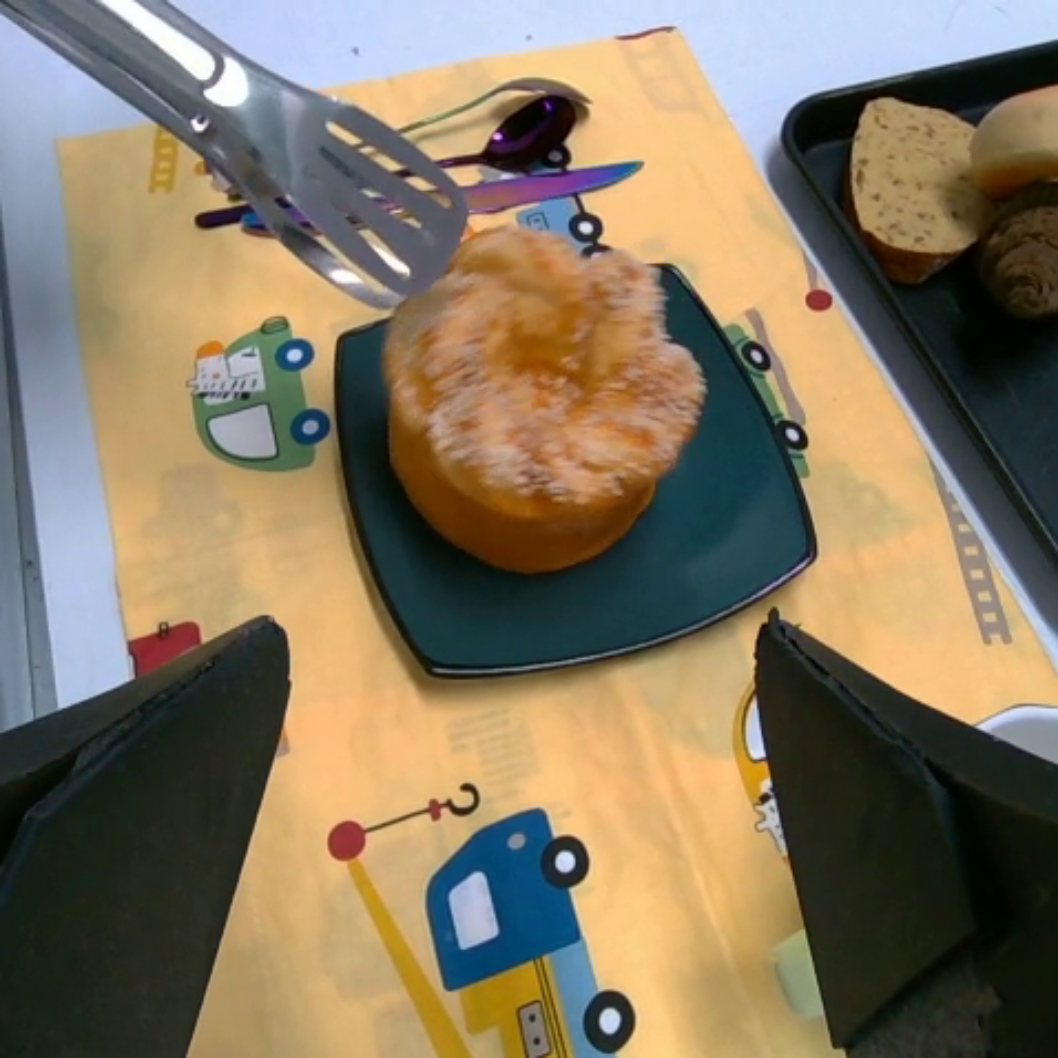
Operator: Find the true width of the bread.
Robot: Approximately 4.4 inches.
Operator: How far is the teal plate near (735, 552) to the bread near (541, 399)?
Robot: Approximately 4.2 inches.
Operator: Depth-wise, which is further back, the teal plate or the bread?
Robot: The teal plate.
